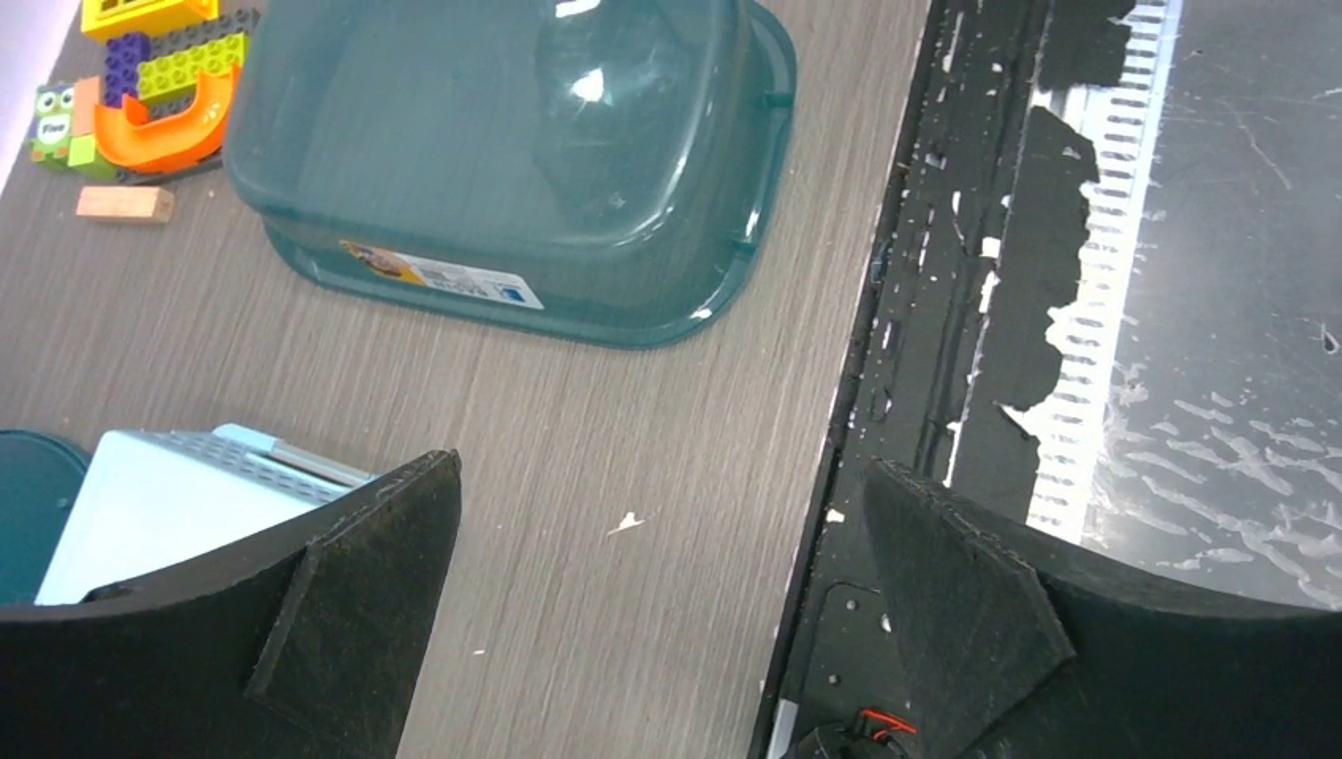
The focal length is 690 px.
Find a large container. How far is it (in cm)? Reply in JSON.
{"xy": [505, 157], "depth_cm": 37.1}
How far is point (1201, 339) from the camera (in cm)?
35.5
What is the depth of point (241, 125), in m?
0.415
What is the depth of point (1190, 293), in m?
0.360
